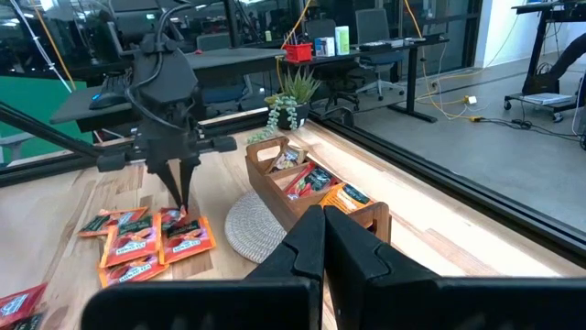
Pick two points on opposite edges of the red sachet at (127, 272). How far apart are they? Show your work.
Physical size ~ 6.7 cm
Edge pixels: (100, 280), (161, 264)
Size in the image = sqrt((161 - 100)**2 + (280 - 264)**2) = 63 px
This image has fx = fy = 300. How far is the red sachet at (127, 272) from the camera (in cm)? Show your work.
Depth = focal length * physical size / size in the image = 300 * 6.7 / 63 = 31.9 cm
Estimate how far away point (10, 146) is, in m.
1.644
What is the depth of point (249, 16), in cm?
347.0
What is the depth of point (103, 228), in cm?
41.9
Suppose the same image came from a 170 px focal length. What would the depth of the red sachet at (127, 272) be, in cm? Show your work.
Depth = focal length * physical size / size in the image = 170 * 6.7 / 63 = 18.1 cm
